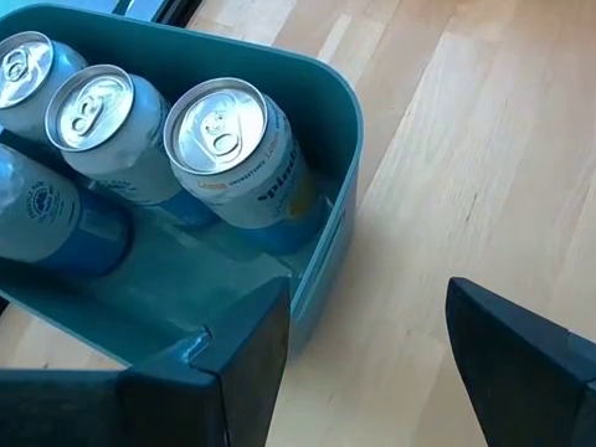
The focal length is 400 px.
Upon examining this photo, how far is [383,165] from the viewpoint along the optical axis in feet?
1.005

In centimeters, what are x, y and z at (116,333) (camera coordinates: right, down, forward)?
(-11.6, 7.1, 26.2)

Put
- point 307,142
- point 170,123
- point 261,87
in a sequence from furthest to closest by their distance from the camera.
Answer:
point 307,142 > point 261,87 > point 170,123

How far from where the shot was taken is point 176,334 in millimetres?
301

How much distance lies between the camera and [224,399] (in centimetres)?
6.1

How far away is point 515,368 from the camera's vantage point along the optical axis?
69mm

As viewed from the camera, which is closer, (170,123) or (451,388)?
(170,123)

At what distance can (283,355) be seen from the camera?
0.098m

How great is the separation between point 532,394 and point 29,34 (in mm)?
321

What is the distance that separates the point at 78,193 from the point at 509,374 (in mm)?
295

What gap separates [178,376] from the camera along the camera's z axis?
58 mm

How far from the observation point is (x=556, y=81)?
292mm

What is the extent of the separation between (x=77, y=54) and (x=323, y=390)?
27.2cm

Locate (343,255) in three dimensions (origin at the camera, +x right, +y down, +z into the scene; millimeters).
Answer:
(31, 21, 271)

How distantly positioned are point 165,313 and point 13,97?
0.172m

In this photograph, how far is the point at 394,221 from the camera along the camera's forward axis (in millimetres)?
290

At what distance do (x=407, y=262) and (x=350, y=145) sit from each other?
104 millimetres

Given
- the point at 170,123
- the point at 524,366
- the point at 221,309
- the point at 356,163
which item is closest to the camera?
the point at 524,366

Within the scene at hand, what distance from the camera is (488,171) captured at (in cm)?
28.4

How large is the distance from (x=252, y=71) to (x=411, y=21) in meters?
0.186

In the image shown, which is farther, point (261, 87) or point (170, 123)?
point (261, 87)

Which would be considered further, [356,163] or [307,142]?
[307,142]

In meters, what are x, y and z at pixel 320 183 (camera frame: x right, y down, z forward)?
(0.018, -0.030, 0.303)
